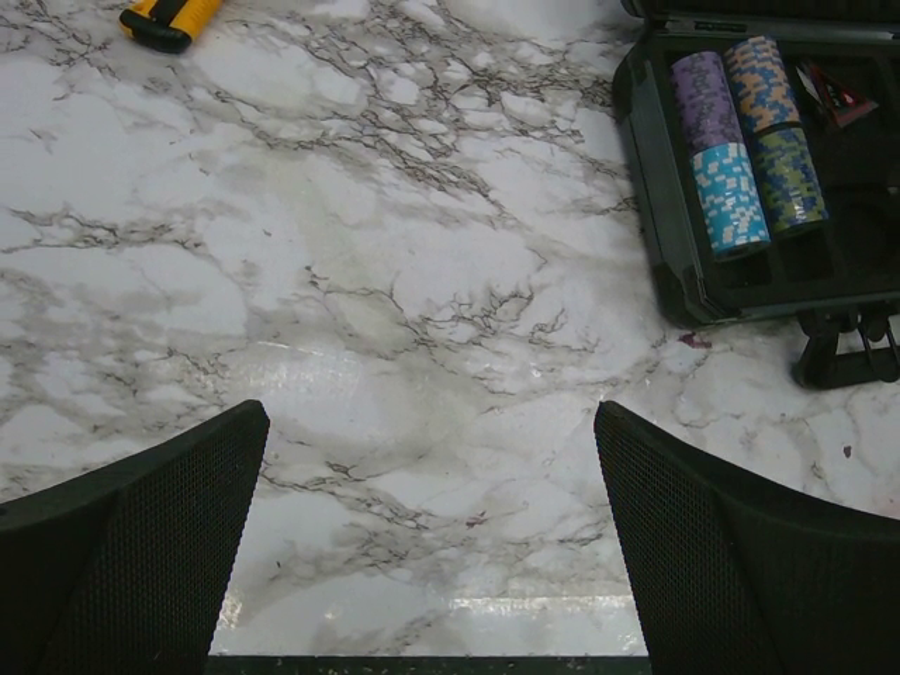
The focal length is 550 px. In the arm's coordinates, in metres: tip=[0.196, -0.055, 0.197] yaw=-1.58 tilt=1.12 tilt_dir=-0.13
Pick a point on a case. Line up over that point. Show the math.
Case: at (833, 277)
Going straight down, the gripper lands at: (368, 448)
Error right in the image: about 0.304 m
Error up in the image: about 0.113 m
Image right, in the arm's axes = (cos(yaw), sin(yaw)) = (cos(-1.58), sin(-1.58)) = (-0.009, -1.000)
Image up, in the arm's axes = (-sin(yaw), cos(yaw)) = (1.000, -0.009)
Move = error right * image right + error up * image up = 0.304 * (-0.009, -1.000) + 0.113 * (1.000, -0.009) = (0.110, -0.305) m
Target = tip + move = (0.196, -0.055) + (0.110, -0.305) = (0.306, -0.360) m
Distance to move = sqrt(0.110^2 + (-0.305)^2) = 0.324 m
Lined up before the move (within 0.02 m)? 0.324 >= 0.02, so no
